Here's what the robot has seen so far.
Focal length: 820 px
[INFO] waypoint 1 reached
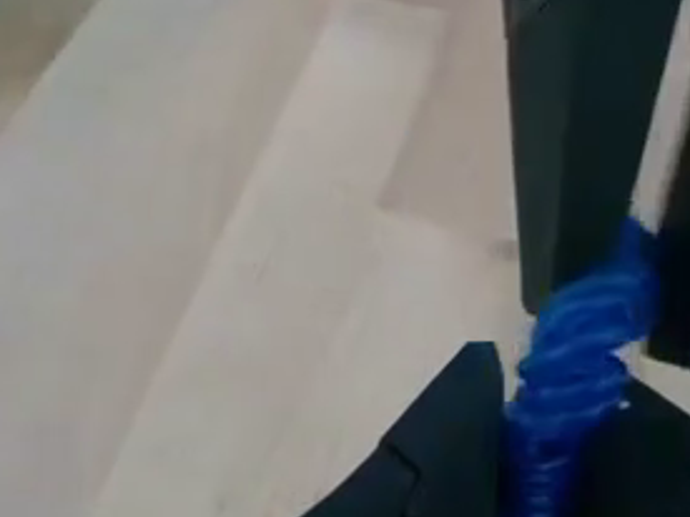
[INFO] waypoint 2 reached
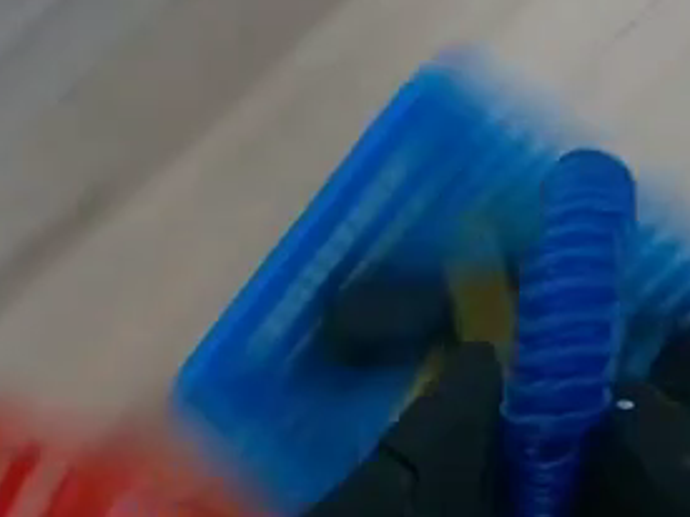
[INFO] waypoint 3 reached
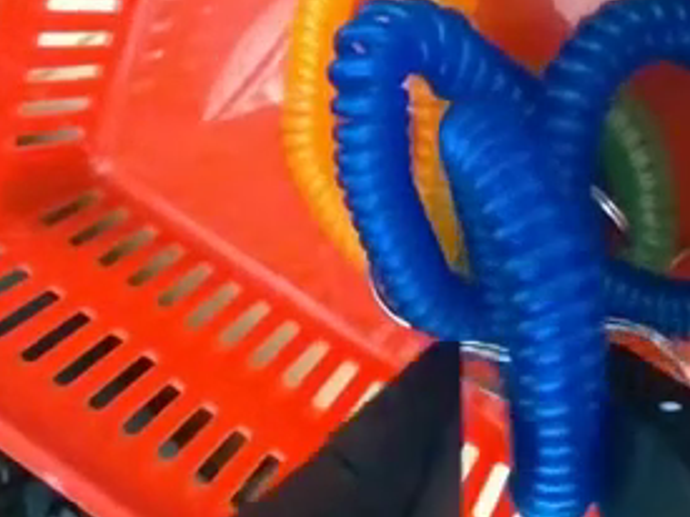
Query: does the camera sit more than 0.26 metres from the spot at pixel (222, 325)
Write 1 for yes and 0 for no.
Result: 0
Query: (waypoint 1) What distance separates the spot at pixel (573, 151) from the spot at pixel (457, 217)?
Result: Estimated: 0.190 metres.
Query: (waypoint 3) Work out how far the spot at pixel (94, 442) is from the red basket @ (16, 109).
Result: Around 0.063 metres, point to point.
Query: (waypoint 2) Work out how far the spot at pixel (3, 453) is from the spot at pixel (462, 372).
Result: Around 0.177 metres, point to point.
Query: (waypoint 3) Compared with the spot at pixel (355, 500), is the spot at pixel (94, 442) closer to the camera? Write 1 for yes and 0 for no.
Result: 0
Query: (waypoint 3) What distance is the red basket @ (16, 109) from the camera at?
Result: The depth is 0.154 metres.
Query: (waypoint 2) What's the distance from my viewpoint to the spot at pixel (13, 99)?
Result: Depth: 0.313 metres.
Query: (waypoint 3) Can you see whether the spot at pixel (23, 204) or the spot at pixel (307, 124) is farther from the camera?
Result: That would be the spot at pixel (23, 204).
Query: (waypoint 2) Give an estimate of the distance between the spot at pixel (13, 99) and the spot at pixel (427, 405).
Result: roughly 0.273 metres
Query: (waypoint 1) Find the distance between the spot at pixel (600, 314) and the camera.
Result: The depth is 0.081 metres.
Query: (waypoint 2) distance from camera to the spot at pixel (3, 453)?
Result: Around 0.231 metres.
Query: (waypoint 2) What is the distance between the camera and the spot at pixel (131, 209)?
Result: Close to 0.295 metres.
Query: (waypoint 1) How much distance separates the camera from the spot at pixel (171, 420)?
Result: I'd estimate 0.240 metres.
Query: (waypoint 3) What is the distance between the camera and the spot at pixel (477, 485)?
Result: About 0.150 metres from the camera.
